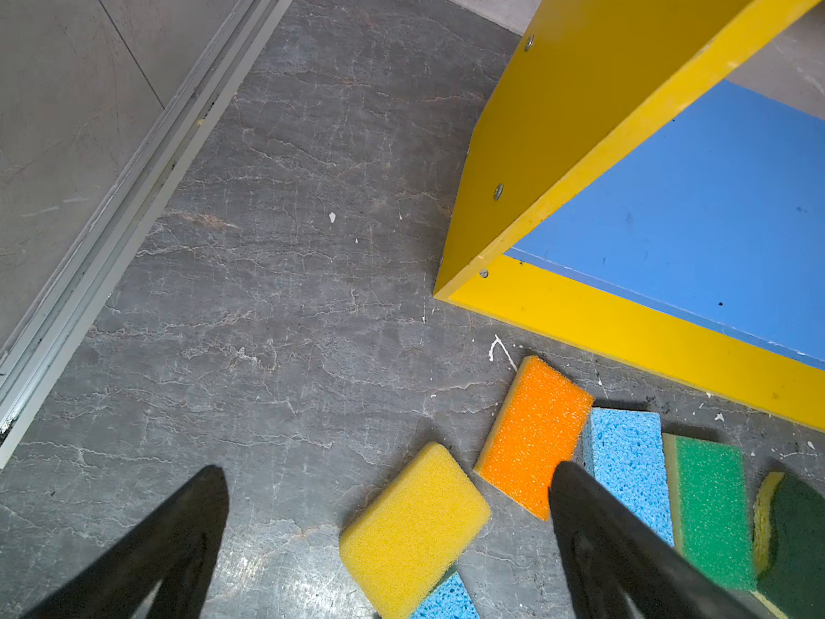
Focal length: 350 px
Q1. Does the orange sponge @ 544,413 have a width smaller than 0.16 metres?
A1. yes

Q2. Given that the bright green sponge @ 702,464 won't move, must the orange sponge @ 544,413 go left or right to reach it?
A2. right

Q3. To get to the bright green sponge @ 702,464 in this view, which way must the thick yellow sponge @ 428,514 slide, left or right?
A3. right

Q4. Down or up in the picture: which way must the thick yellow sponge @ 428,514 go to end up at the orange sponge @ 544,413?
A4. up

